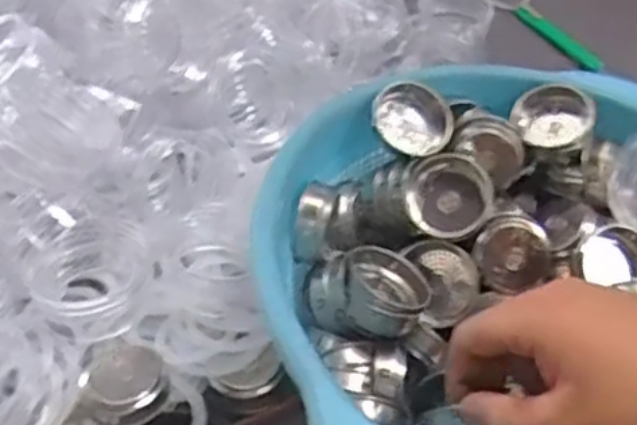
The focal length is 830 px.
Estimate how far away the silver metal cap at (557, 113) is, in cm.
49.4
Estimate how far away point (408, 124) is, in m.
0.462
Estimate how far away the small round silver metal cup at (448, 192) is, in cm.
45.5
